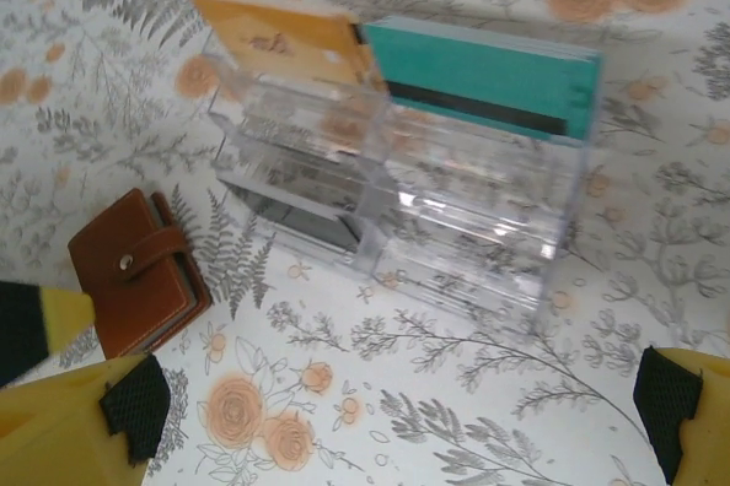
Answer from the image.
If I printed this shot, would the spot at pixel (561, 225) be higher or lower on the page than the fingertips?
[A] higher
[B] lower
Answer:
A
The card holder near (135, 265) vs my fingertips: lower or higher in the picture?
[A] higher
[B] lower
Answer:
A
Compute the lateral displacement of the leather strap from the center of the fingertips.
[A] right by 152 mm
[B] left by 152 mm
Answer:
B
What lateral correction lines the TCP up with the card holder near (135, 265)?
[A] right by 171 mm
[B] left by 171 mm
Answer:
B
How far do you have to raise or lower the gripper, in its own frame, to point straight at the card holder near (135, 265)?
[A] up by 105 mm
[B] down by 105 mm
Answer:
B
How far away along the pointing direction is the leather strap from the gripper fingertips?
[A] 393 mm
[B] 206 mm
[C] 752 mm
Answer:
B
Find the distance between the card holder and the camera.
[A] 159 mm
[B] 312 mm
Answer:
B
